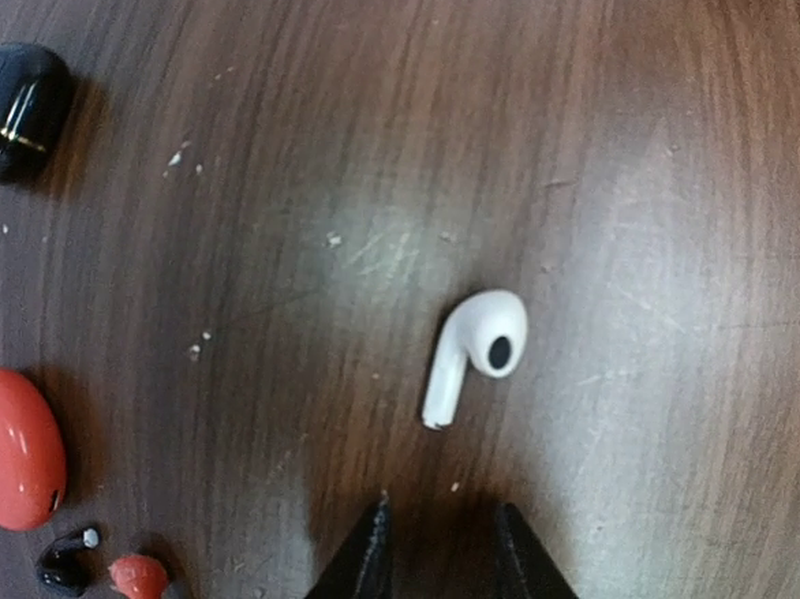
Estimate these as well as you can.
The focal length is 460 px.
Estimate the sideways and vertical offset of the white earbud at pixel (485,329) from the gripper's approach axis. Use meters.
0.008 meters right / 0.045 meters up

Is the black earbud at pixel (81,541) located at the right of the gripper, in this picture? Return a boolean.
false

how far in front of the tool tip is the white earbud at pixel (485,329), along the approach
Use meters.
0.011 meters

